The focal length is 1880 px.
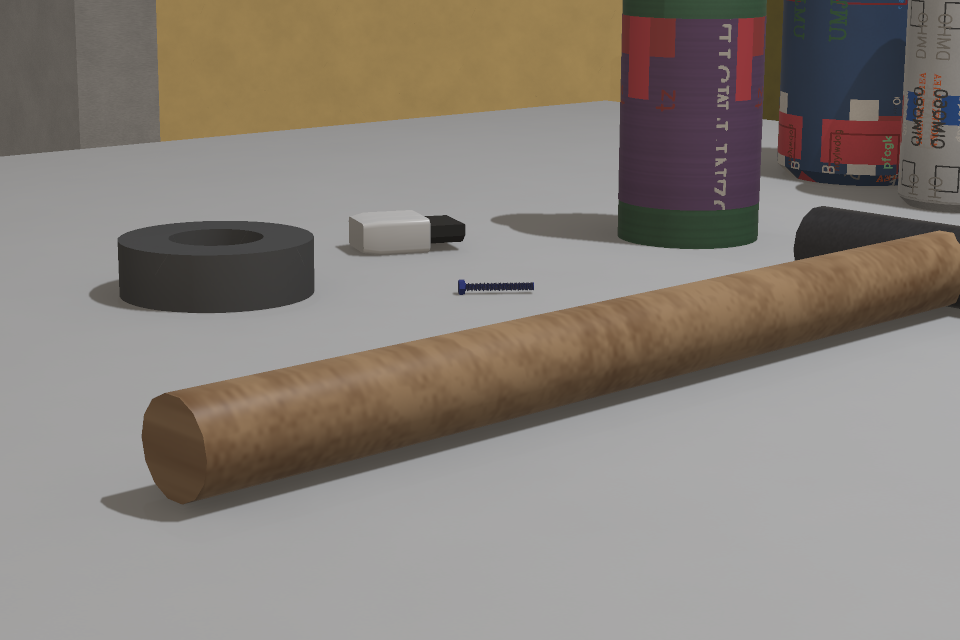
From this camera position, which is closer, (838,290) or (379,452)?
(379,452)

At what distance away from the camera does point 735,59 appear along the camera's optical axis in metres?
0.71

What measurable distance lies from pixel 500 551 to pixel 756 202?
37.3 cm

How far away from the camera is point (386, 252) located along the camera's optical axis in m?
0.70

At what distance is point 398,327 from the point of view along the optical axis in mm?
588

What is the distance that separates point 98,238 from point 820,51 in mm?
349

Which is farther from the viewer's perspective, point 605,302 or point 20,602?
point 605,302

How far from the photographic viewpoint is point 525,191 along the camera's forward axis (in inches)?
33.83

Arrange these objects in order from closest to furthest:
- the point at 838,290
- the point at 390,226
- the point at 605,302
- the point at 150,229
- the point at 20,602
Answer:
the point at 20,602
the point at 605,302
the point at 838,290
the point at 150,229
the point at 390,226

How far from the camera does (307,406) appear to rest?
16.66 inches

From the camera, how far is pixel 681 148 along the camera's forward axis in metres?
0.71

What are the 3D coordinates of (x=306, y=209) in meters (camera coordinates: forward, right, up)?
(0.807, -0.075, 0.048)

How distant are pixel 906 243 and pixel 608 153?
1.324ft

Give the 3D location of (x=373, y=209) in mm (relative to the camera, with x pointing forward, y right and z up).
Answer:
(808, -46, 48)

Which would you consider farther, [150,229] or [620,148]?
[620,148]

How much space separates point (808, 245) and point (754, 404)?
15.9 centimetres

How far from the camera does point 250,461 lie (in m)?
0.41

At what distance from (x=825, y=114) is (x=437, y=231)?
9.86 inches

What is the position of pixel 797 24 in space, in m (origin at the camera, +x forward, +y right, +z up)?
(0.881, 0.149, 0.139)

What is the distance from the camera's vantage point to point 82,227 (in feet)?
2.50

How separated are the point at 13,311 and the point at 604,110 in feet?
2.08

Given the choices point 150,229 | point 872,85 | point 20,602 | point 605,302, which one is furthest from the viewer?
point 872,85

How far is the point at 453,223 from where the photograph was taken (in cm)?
71.4
